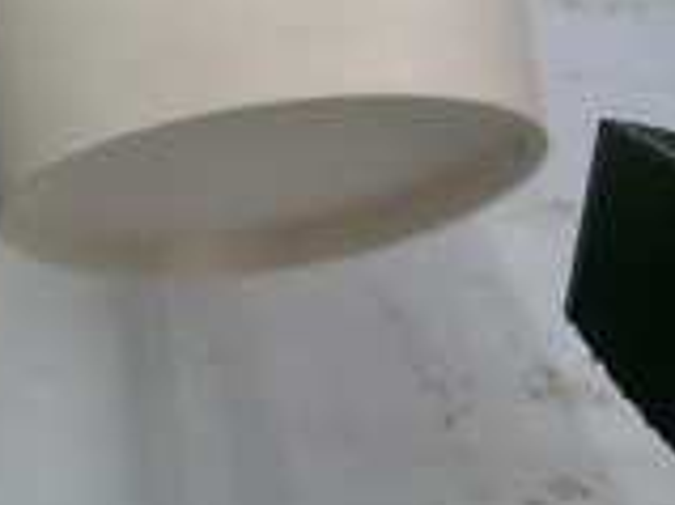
Operator: I wonder if the spot at pixel (350, 375) is further away from the camera than the spot at pixel (44, 502).
Robot: Yes.
Operator: Which of these two is further from the camera: the spot at pixel (511, 447), the spot at pixel (554, 95)?
Robot: The spot at pixel (554, 95).
Operator: Let me know the depth of the spot at pixel (23, 367). In inches, please.
Robot: 9.3 inches.
Operator: If you stretched a string from the spot at pixel (23, 367) straight to the spot at pixel (554, 95), how long would it be? In inches, please.
Robot: 8.9 inches.
Operator: Estimate depth: the spot at pixel (44, 337). In inches, please.
Robot: 9.6 inches.
Operator: Looking at this photo, what's the depth of the spot at pixel (27, 396)? In inches, please.
Robot: 9.0 inches.
Operator: If you stretched a string from the spot at pixel (27, 396) straight to the spot at pixel (44, 502), how long would it be? In inches, please.
Robot: 1.3 inches.
